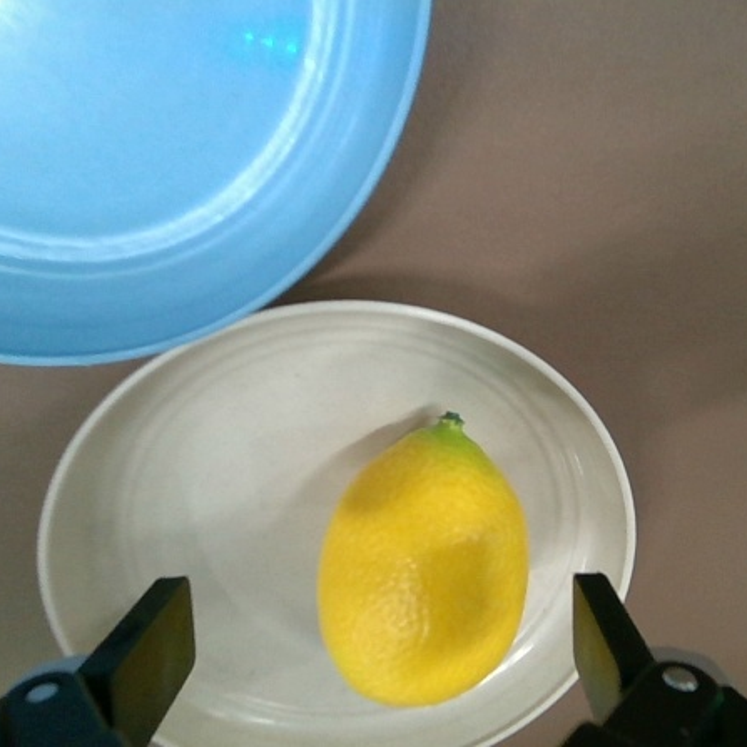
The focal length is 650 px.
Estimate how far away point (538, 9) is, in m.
0.175
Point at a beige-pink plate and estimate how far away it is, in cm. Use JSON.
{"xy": [106, 463], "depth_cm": 20.5}
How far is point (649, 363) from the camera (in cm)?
22.9
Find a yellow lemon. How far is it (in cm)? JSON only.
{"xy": [426, 567], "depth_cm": 18.7}
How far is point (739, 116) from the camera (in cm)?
19.4
